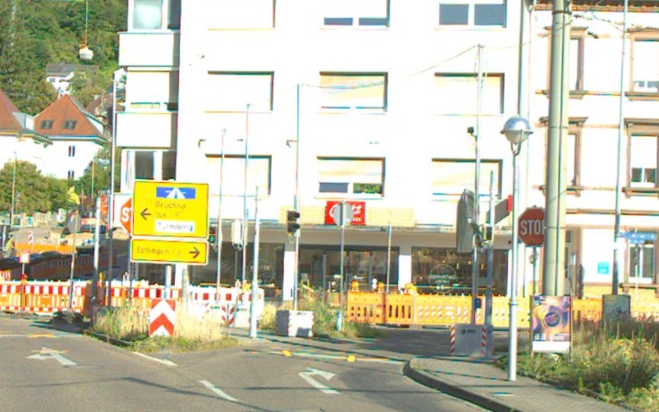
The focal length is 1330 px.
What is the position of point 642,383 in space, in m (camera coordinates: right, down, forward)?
(4.04, 2.20, 17.50)

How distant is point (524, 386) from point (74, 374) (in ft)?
21.6

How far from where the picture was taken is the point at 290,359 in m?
24.6

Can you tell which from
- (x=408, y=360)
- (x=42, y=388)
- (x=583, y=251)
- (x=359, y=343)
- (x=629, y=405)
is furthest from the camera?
(x=583, y=251)

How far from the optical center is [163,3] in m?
51.0

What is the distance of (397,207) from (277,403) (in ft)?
104

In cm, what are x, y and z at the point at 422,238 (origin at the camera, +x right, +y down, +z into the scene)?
(337, 113, 4889)

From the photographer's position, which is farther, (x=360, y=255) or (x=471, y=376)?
(x=360, y=255)

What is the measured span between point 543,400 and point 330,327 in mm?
17475

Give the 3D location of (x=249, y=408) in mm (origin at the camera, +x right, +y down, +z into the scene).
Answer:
(-934, 2256, 15421)

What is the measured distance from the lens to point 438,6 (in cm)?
5404

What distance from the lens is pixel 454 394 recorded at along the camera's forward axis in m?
18.3

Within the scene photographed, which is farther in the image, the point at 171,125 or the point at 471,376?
the point at 171,125

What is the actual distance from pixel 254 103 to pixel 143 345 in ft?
81.0

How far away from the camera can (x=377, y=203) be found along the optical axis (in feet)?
161

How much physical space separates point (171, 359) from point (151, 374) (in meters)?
3.60

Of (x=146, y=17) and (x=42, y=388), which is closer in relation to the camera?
(x=42, y=388)

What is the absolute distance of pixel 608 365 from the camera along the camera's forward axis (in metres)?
17.8

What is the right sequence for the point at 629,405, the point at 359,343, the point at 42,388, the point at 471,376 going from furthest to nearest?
the point at 359,343
the point at 471,376
the point at 42,388
the point at 629,405

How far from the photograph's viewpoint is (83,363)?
21851 mm

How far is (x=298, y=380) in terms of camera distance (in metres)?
20.0

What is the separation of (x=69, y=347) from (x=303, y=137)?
937 inches

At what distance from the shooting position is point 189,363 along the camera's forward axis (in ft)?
74.4
